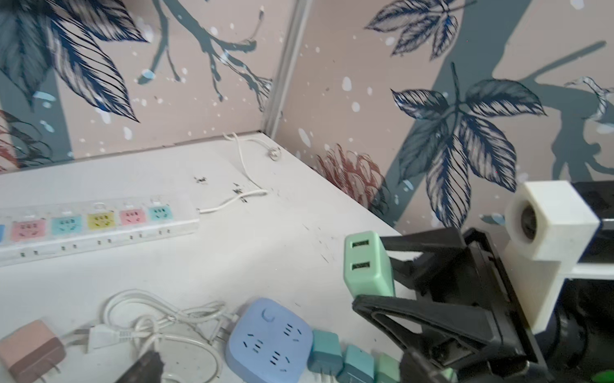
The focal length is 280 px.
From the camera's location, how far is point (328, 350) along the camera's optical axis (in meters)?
0.37

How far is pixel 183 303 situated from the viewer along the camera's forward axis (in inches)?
14.54

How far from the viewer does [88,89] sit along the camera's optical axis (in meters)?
0.51

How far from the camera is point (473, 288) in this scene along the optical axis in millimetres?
202

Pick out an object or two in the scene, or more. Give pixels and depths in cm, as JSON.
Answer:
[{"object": "blue socket cube", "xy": [269, 346], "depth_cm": 33.7}]

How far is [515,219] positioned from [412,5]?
0.60m

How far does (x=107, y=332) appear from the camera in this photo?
0.931 ft

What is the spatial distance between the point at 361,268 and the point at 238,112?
0.75 metres

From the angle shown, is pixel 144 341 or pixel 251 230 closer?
pixel 144 341

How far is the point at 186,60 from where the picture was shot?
640 millimetres

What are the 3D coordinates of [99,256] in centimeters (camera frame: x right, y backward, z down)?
(-30.5, -37.4, 8.9)

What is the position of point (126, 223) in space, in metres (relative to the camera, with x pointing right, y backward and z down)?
(-0.280, -0.399, 0.047)

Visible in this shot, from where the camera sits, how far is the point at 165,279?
38.6 cm

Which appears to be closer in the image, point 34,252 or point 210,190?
point 34,252

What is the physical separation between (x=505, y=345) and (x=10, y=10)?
691mm

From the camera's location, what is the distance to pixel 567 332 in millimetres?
201

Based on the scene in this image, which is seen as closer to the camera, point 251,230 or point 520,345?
point 520,345

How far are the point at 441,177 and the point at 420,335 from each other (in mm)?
541
